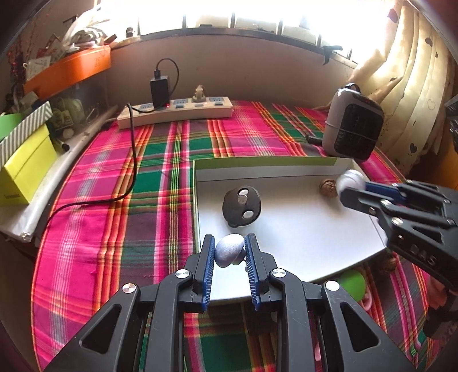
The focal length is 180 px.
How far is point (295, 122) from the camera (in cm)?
37.4
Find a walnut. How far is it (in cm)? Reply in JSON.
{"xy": [327, 187], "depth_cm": 19.9}
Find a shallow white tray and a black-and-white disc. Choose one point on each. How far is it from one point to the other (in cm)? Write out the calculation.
Shallow white tray: at (300, 237), depth ≈ 17.1 cm
Black-and-white disc: at (242, 207), depth ≈ 16.9 cm
Offset in the image plane ≈ 7.1 cm
Depth offset = 17.1 − 16.9 = 0.2 cm
Straight-line distance = √(offset in the image plane² + depth offset²) = √(7.1² + 0.2²) = 7.1 cm
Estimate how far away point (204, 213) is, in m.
0.184
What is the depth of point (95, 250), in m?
0.141
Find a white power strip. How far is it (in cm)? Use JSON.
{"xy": [177, 112], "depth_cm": 31.8}
